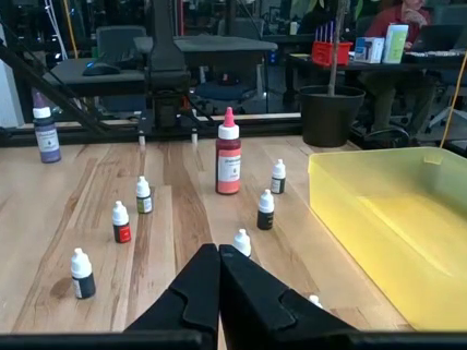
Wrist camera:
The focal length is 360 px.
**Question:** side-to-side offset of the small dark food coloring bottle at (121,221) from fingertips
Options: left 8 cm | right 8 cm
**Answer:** left 8 cm

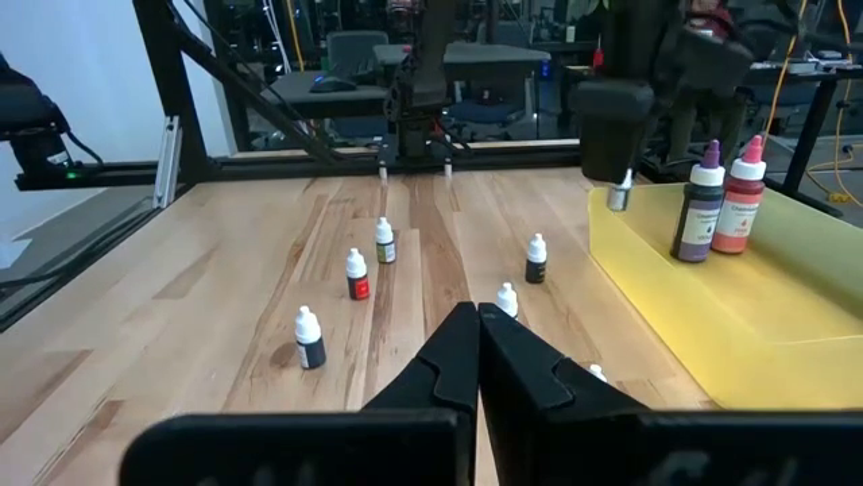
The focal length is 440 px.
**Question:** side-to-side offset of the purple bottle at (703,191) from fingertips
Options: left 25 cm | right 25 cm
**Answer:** right 25 cm

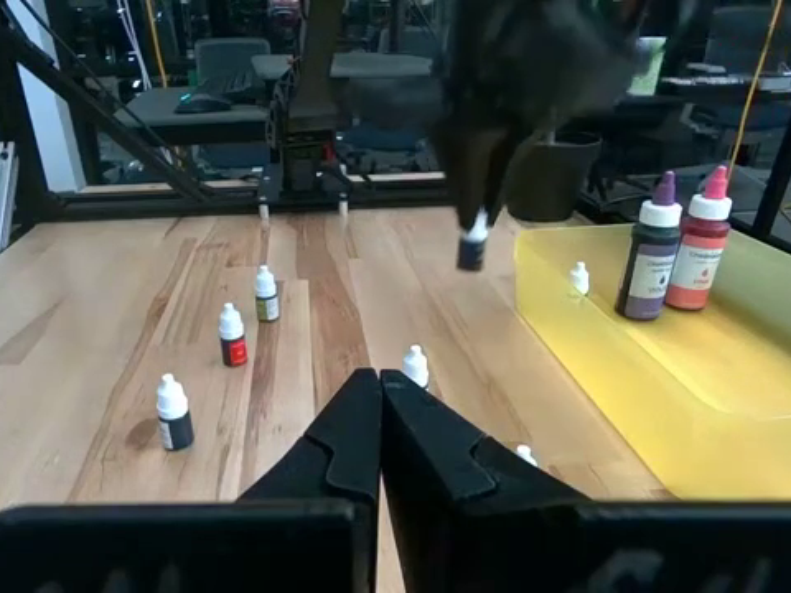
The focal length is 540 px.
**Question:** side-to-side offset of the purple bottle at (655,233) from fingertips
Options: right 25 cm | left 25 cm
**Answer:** right 25 cm

